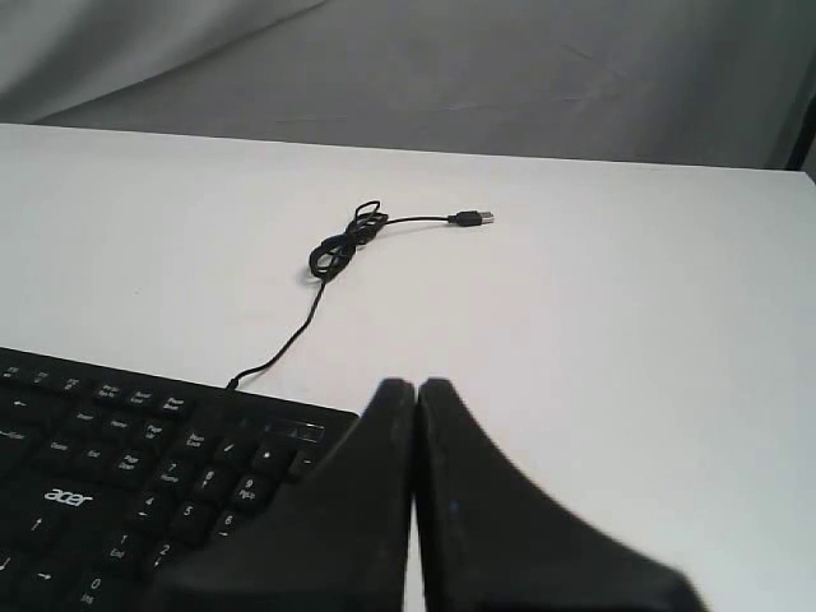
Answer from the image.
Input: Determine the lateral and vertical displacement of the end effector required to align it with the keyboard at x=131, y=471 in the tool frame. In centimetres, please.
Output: Go 12.9 cm to the left and 11.4 cm down.
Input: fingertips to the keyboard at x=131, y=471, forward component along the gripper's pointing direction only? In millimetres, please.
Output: 148 mm ahead.
